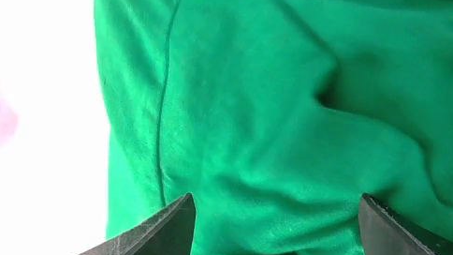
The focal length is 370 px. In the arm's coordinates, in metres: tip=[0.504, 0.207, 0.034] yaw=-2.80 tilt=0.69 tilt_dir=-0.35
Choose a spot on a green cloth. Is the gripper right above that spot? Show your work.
Green cloth: pixel (280, 85)
Going straight down, the gripper lands at: (285, 198)
Offset right in the picture ≈ -0.007 m
Offset up in the picture ≈ 0.045 m
Picture right, in the arm's axes = (cos(yaw), sin(yaw)) = (cos(-2.80), sin(-2.80)) = (-0.942, -0.335)
Picture up, in the arm's axes = (-sin(yaw), cos(yaw)) = (0.335, -0.942)
Move = offset right × picture right + offset up × picture up = -0.007 × (-0.942, -0.335) + 0.045 × (0.335, -0.942) = (0.022, -0.040) m
Target = tip + move = (0.504, 0.207) + (0.022, -0.040) = (0.526, 0.167) m
Distance to move = √(0.022² + (-0.040)²) = 0.046 m
Lined up (within 0.02 m)? 0.046 ≥ 0.02, so no
